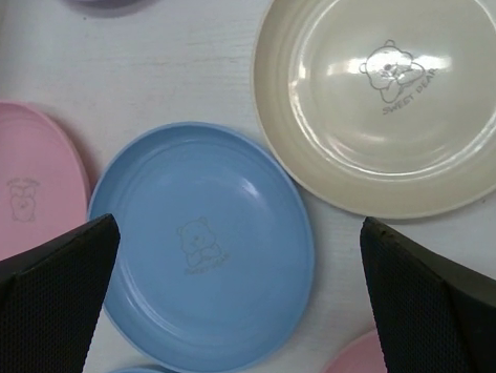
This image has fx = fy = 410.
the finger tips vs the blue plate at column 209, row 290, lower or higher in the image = higher
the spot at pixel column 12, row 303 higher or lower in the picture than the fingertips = lower
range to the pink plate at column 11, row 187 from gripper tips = 35.0 cm
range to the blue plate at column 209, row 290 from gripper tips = 20.8 cm
